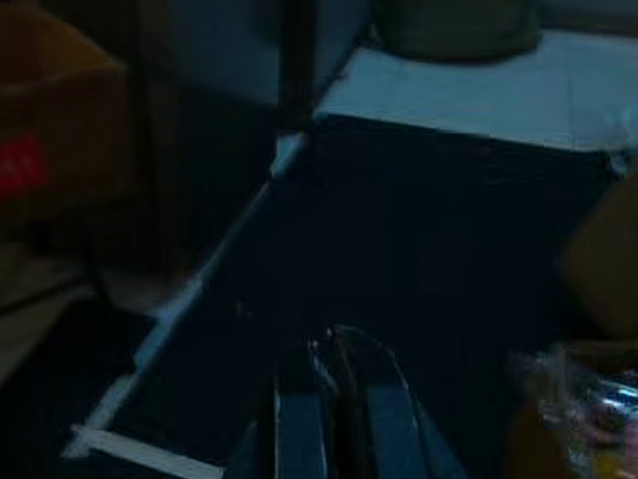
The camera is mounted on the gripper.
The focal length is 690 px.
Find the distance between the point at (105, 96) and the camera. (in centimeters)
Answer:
84.6
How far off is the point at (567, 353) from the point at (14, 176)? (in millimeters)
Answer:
689
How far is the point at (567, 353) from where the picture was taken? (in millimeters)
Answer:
789
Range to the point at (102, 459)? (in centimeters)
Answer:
104.2
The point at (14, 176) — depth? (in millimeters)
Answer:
823
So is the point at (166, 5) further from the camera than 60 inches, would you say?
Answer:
Nope
